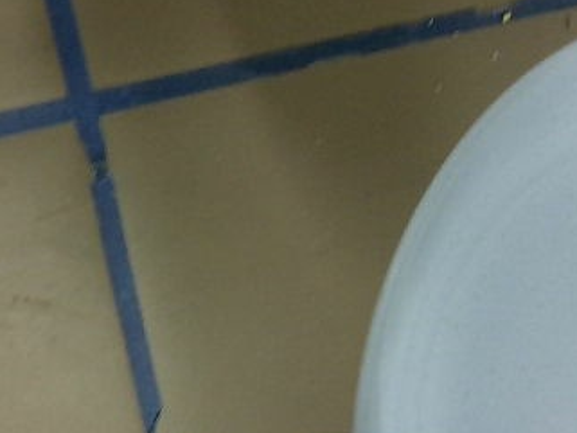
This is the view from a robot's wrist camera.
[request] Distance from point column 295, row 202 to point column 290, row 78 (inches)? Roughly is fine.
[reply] My estimate is 2 inches.
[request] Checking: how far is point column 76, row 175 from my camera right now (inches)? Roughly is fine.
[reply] It's about 14 inches away.
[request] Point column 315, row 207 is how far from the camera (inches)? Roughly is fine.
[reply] Roughly 15 inches from the viewpoint.
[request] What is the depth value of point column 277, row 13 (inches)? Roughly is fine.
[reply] Its depth is about 14 inches.
